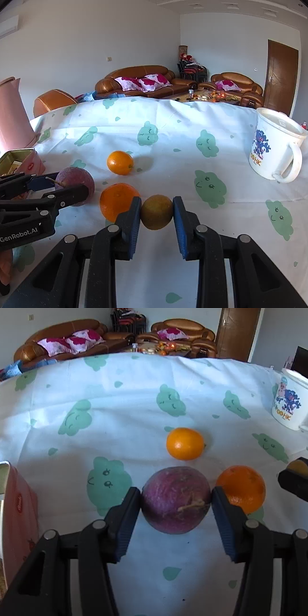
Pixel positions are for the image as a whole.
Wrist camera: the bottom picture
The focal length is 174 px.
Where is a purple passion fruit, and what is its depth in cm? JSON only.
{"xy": [177, 499], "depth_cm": 9.8}
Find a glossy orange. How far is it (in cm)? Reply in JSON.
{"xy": [242, 490], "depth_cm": 13.2}
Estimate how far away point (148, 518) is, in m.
0.104
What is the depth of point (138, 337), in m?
2.756
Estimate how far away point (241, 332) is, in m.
3.176
